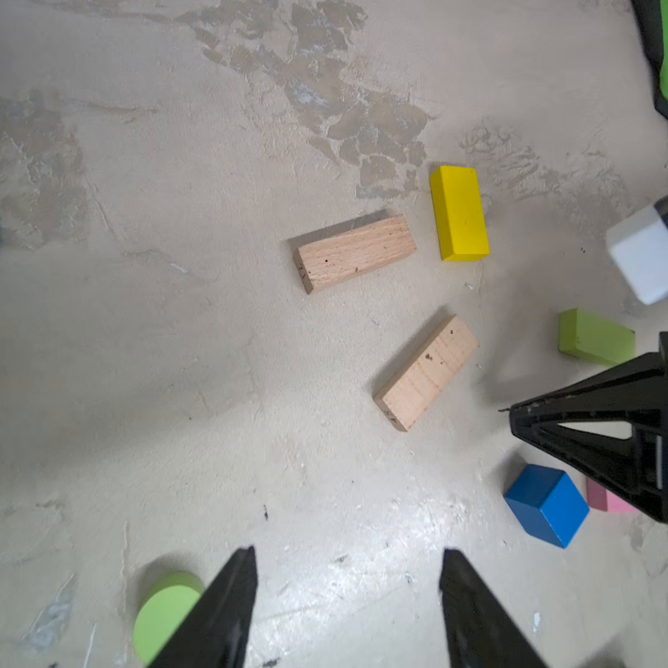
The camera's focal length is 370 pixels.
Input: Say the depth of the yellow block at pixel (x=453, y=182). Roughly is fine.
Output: 261 mm
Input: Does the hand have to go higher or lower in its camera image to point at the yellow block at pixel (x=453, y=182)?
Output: Up
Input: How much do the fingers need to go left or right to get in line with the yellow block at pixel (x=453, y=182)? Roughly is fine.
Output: Right: 77 mm
